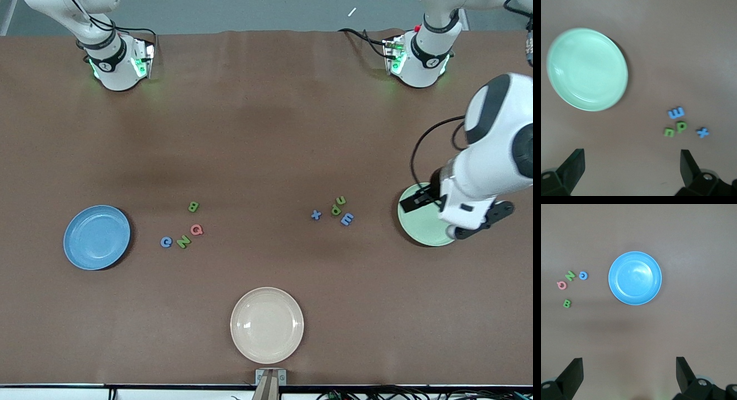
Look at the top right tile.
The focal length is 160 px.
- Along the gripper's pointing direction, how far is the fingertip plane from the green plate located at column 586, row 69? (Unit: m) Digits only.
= 0.259
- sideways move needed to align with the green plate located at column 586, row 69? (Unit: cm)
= 13.2 to the left
